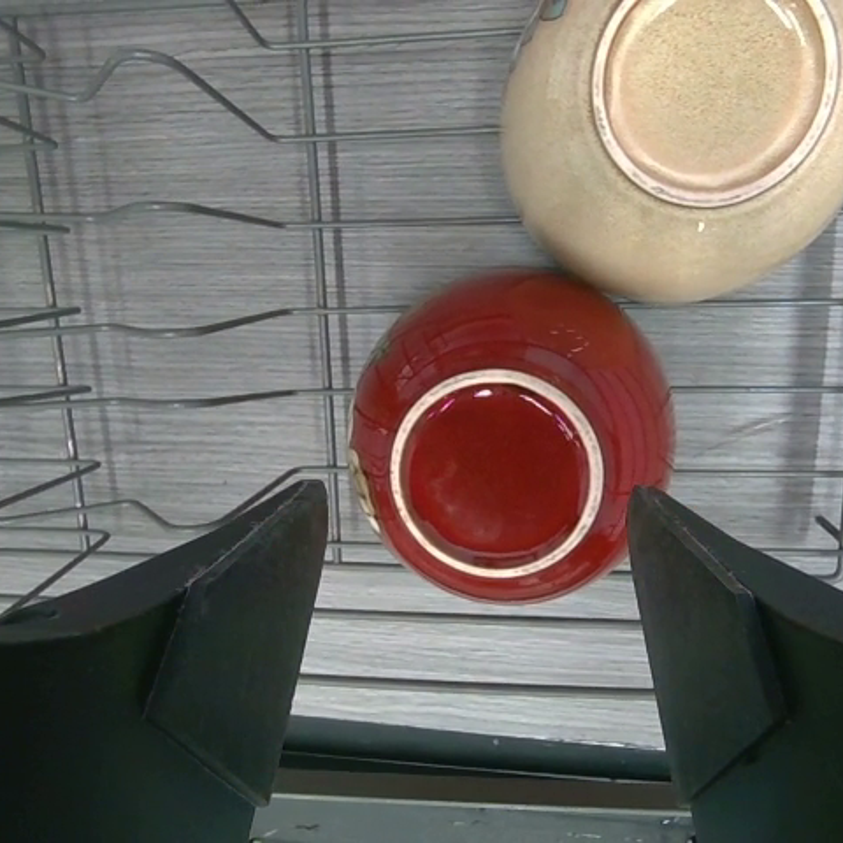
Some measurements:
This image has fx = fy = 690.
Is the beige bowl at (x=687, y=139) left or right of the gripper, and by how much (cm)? right 5.2
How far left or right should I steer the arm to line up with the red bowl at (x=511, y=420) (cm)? right 1.0
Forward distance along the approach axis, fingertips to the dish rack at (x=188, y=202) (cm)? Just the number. 15.7
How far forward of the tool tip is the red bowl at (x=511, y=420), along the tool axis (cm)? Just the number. 3.6
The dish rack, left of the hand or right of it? left
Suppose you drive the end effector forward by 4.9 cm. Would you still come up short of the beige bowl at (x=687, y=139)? yes
